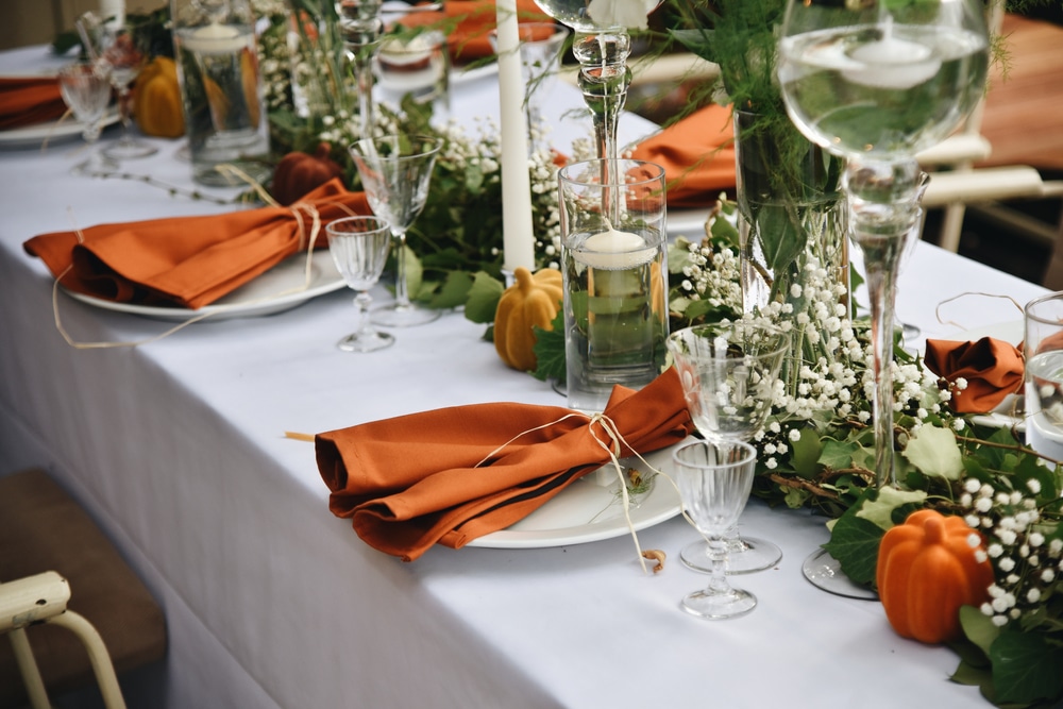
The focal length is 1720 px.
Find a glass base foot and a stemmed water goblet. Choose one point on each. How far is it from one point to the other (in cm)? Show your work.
Glass base foot: pixel (736, 556), depth ~ 122.5 cm
Stemmed water goblet: pixel (729, 410), depth ~ 116.6 cm
Gap across the image ~ 10.6 cm
Depth gap = 122.5 - 116.6 = 5.9 cm
Total distance = sqrt(gap across the image**2 + depth gap**2) = sqrt(10.6**2 + 5.9**2) = 12.1 cm
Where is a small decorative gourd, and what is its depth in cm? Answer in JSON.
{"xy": [930, 575], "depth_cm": 108.8}
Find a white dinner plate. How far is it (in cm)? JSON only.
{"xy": [249, 293], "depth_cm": 168.4}
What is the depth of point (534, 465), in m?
1.26
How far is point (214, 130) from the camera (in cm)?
207.6
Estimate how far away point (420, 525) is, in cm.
123.5
